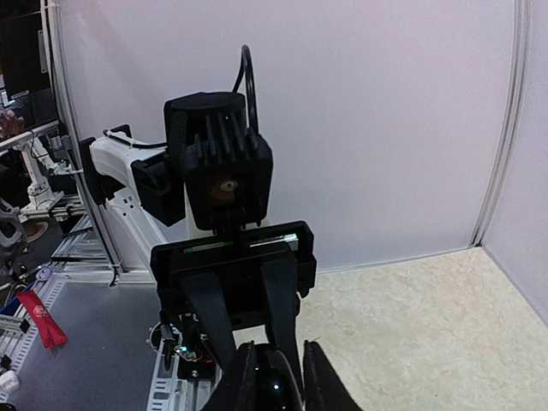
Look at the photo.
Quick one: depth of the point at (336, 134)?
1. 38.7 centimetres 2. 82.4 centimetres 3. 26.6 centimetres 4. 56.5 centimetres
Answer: 4
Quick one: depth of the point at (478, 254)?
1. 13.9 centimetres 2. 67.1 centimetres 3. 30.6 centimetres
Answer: 2
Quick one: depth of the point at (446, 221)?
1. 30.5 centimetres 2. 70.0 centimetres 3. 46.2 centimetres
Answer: 2
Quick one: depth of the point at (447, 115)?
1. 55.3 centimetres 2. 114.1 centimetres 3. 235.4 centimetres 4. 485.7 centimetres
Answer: 1
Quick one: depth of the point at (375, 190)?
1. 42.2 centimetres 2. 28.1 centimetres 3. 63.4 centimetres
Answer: 3
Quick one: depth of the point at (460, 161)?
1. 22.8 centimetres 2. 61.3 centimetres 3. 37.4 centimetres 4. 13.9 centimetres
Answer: 2
